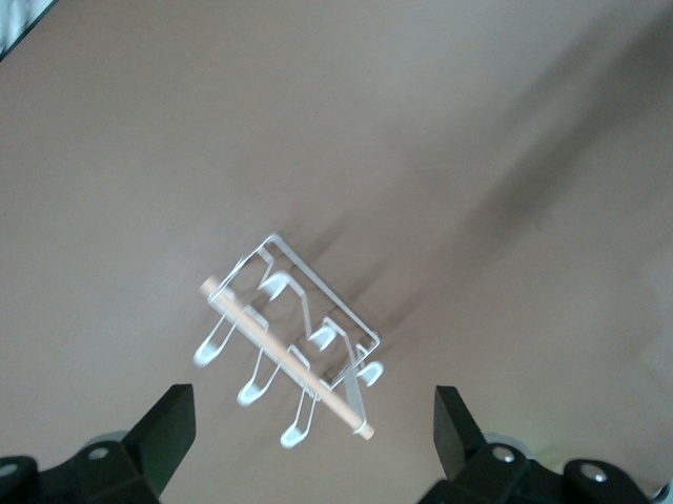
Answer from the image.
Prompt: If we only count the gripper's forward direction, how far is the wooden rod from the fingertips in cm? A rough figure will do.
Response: about 26 centimeters

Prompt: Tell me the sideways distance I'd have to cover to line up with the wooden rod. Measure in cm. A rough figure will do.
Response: left by 7 centimeters

